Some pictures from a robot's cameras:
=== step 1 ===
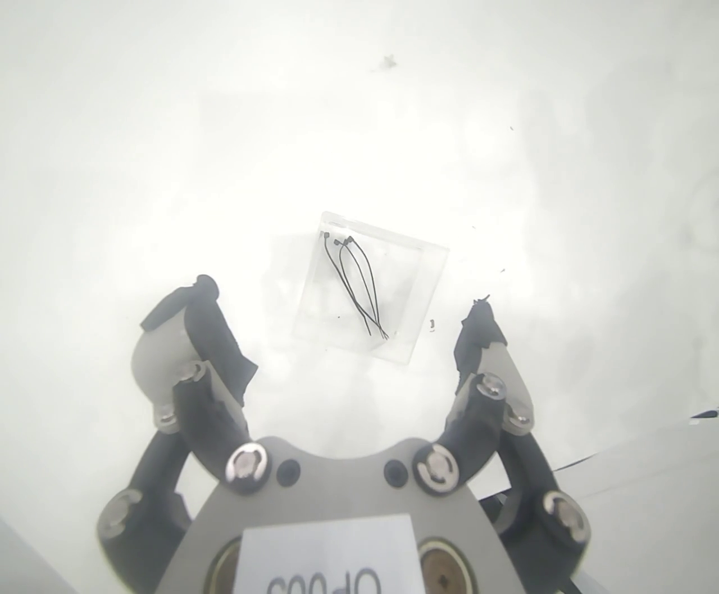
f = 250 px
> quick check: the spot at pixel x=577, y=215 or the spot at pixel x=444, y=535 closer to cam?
The spot at pixel x=444, y=535 is nearer.
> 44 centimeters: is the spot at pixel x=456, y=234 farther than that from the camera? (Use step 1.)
no
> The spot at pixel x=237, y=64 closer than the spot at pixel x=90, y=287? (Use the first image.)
yes
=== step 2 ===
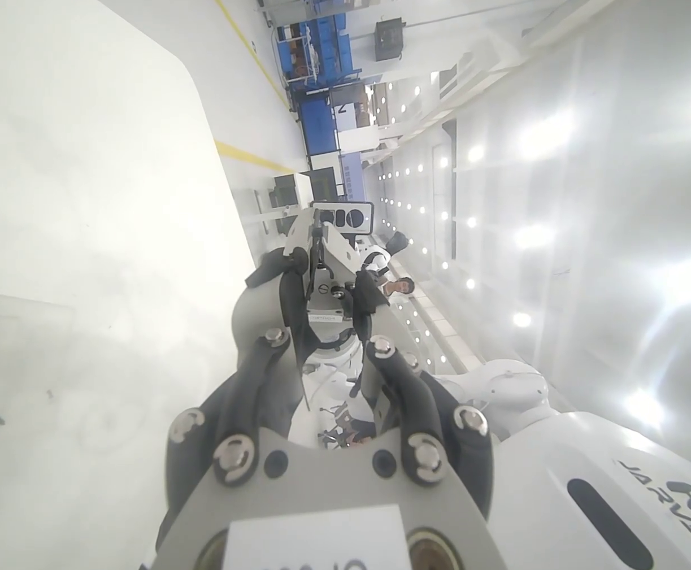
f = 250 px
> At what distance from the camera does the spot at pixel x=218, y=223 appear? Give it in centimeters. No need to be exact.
The depth is 54 centimeters.
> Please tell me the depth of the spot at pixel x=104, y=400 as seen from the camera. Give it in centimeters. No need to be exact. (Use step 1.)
Somewhere near 23 centimeters.
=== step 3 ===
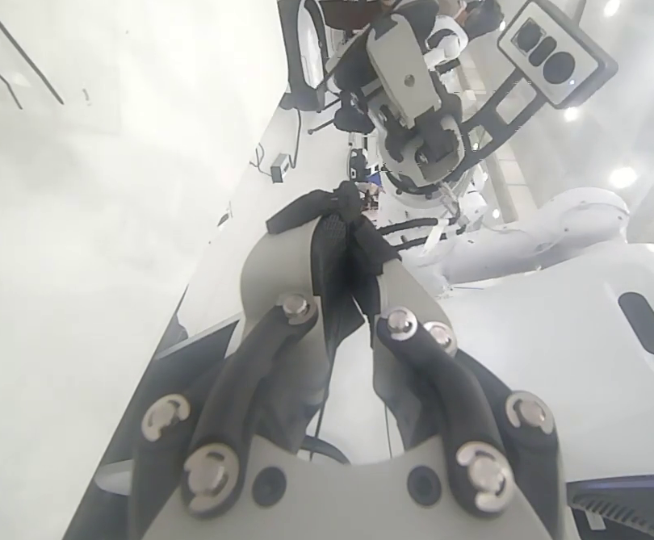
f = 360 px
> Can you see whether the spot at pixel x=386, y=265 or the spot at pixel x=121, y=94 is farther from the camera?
The spot at pixel x=121, y=94 is farther.
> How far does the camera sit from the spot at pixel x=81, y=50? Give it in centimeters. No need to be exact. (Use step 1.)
Approximately 18 centimeters.
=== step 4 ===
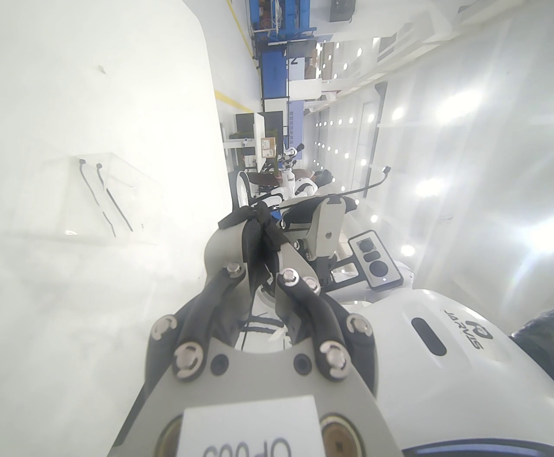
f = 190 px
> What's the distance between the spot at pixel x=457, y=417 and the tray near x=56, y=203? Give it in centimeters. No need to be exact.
Looks like 56 centimeters.
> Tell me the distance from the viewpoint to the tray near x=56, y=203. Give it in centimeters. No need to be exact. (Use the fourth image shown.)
Around 19 centimeters.
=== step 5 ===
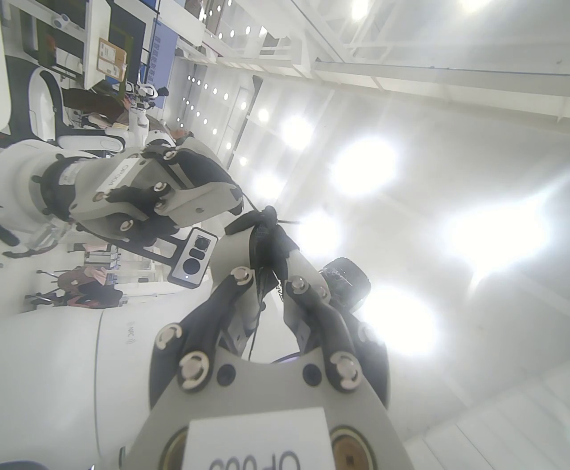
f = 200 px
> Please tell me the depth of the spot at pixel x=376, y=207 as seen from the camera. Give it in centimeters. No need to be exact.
It's about 326 centimeters away.
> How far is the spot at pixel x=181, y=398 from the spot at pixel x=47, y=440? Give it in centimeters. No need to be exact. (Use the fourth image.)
Approximately 26 centimeters.
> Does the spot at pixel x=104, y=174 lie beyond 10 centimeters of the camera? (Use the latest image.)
yes
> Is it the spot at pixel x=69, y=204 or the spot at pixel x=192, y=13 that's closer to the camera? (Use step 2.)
Should be the spot at pixel x=69, y=204.
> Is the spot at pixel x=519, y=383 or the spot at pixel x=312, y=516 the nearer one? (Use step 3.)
Closer: the spot at pixel x=312, y=516
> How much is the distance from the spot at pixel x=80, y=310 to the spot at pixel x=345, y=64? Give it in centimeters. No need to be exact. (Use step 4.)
Looks like 790 centimeters.
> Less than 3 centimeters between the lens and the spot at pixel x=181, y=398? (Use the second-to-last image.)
no
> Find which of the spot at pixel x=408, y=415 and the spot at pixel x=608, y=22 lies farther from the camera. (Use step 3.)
My answer is the spot at pixel x=608, y=22.
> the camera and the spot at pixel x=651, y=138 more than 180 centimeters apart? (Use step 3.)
yes
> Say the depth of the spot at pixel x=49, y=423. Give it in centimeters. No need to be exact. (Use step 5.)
It's about 23 centimeters away.
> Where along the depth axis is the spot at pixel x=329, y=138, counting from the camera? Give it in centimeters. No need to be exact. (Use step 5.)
It's about 394 centimeters away.
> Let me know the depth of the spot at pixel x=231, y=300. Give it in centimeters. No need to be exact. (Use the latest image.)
8 centimeters or so.
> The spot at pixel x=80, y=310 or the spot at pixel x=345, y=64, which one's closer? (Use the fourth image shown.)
Looks like the spot at pixel x=80, y=310.
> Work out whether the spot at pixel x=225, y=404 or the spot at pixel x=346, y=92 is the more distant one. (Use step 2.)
The spot at pixel x=346, y=92 is further away.
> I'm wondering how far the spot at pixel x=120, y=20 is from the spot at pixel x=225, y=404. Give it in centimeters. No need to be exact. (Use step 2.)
Around 56 centimeters, point to point.
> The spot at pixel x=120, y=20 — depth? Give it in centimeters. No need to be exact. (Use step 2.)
It's 34 centimeters away.
